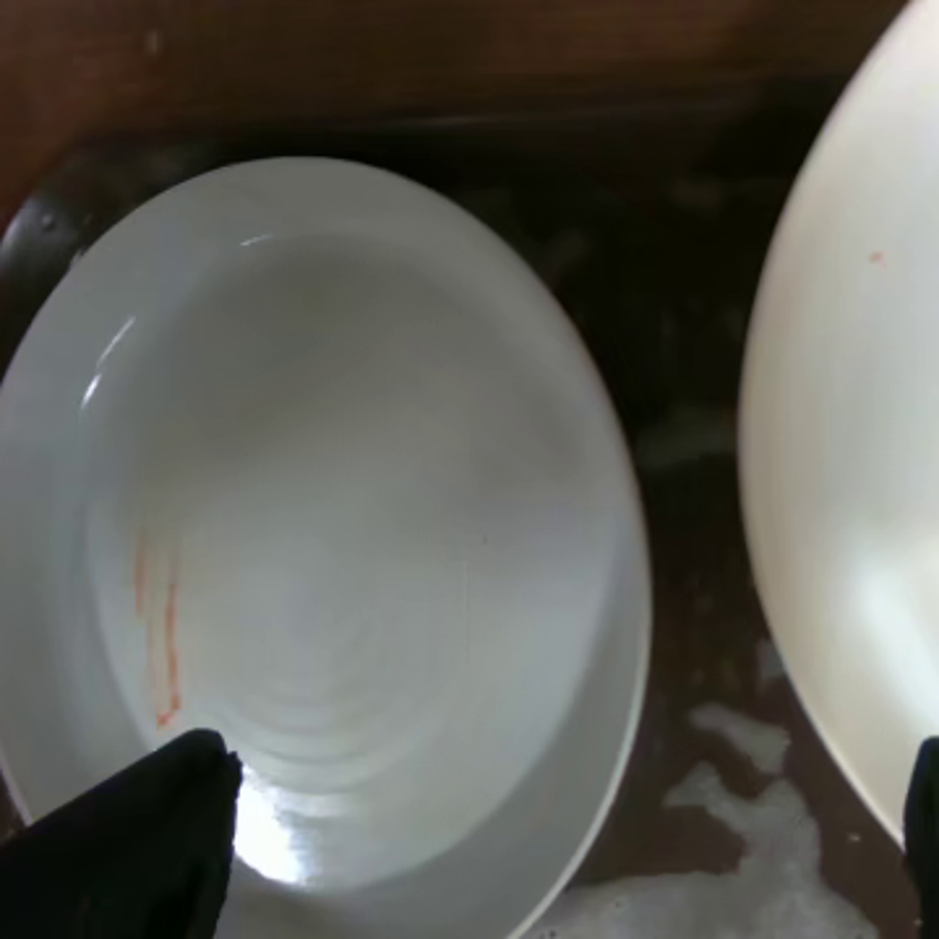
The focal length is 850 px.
Is the brown tray located at (635, 191) at a distance of less than 30 centimeters from the tips of the gripper fingers?

Yes

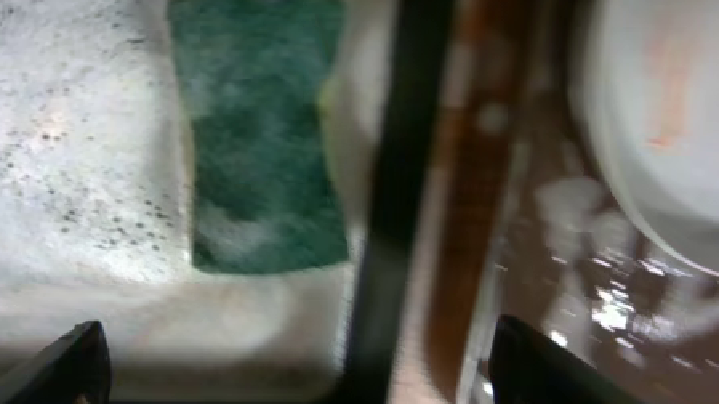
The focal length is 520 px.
Is the green sponge located at (255, 36) at a distance of less than 5 centimeters from the tips of the gripper fingers?

No

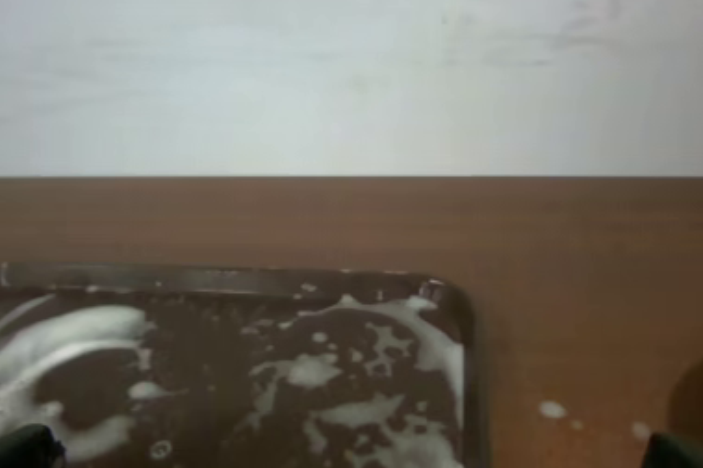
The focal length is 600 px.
Is the brown tray located at (243, 394) at a distance of less than 40 centimeters from the tips of the gripper fingers?

Yes

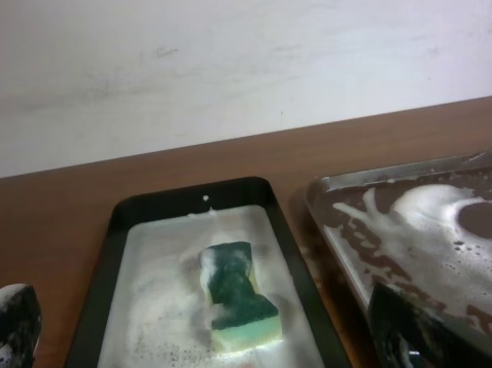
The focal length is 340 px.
Is the brown tray located at (426, 223) at a distance of less than 10 centimeters from the tips of the gripper fingers?

No

